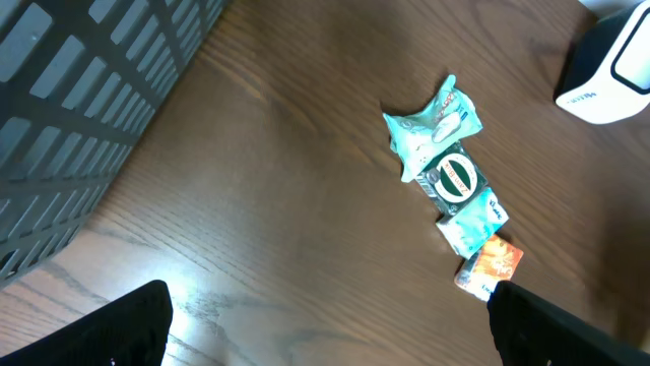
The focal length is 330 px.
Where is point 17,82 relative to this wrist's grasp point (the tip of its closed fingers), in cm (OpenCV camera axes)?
(-11.8, -7.2, 3.0)

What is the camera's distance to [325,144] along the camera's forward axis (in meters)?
0.364

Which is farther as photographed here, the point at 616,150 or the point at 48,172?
the point at 616,150

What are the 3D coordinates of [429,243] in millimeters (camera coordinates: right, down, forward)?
(121, 71, 394)

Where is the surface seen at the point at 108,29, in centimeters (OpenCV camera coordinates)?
(-10.8, -7.6, 16.0)

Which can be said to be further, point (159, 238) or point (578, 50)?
point (578, 50)

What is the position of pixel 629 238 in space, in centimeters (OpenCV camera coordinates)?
(43.4, 7.8, 47.0)

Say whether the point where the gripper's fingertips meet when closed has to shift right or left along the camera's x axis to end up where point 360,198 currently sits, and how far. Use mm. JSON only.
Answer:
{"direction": "right", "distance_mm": 37}

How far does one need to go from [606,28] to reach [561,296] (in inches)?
13.62

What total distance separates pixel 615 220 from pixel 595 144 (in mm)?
112

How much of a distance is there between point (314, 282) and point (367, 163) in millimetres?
145

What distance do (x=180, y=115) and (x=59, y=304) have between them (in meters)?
0.210

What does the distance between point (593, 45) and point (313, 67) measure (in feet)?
1.179

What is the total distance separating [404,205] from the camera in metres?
0.387

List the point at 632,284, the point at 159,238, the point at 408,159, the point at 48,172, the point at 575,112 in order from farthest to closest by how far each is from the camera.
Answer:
the point at 632,284
the point at 575,112
the point at 408,159
the point at 159,238
the point at 48,172

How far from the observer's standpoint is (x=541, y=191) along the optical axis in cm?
43.4

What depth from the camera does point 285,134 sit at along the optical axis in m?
0.354

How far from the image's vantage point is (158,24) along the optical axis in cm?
20.9

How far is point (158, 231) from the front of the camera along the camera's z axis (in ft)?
1.064

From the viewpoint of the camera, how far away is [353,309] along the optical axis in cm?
37.3

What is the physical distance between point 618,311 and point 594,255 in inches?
3.61

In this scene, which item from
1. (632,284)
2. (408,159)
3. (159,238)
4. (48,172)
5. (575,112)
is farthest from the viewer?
(632,284)

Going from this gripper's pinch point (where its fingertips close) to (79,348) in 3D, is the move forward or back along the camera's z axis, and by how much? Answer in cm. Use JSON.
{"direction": "back", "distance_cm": 3.0}

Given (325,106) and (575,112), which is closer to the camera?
(325,106)

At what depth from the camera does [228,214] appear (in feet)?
1.115

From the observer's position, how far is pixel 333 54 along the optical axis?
0.367 m

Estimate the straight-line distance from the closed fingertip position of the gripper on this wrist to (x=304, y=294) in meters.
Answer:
0.279
